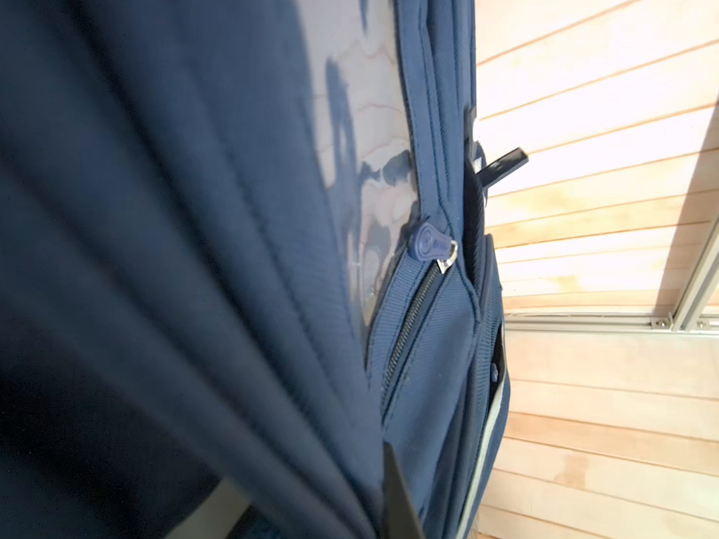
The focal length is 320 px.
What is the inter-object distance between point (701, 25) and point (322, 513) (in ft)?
1.68

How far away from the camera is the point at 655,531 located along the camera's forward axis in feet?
1.86

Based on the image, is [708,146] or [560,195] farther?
[560,195]

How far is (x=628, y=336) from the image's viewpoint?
72.6 cm

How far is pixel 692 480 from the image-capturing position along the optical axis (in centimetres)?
57.6

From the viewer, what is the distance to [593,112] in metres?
0.41

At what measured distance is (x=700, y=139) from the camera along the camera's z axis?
1.340 feet

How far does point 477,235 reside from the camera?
0.560 feet

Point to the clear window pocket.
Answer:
(360, 127)

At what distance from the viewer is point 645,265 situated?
0.60 metres

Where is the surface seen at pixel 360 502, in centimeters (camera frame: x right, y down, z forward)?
(0.0, 4.9, 7.2)

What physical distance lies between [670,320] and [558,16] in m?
0.66

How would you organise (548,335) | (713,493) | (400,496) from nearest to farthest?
(400,496) < (713,493) < (548,335)

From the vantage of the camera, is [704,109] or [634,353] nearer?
[704,109]

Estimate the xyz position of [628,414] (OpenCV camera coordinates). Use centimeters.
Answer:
(56.0, 28.2, 66.2)

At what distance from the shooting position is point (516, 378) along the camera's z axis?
0.80 m

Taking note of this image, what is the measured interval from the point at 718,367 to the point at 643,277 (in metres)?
0.23

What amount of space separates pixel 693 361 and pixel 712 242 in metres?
0.33
